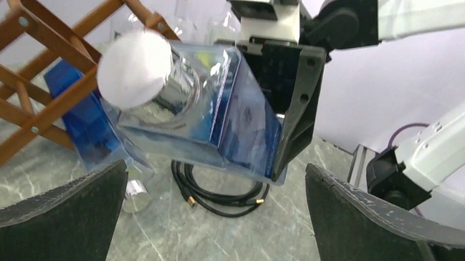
remaining stroke from the gripper tips to the rack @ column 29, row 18: 20.8 cm.
required lateral move for the rack: Left.
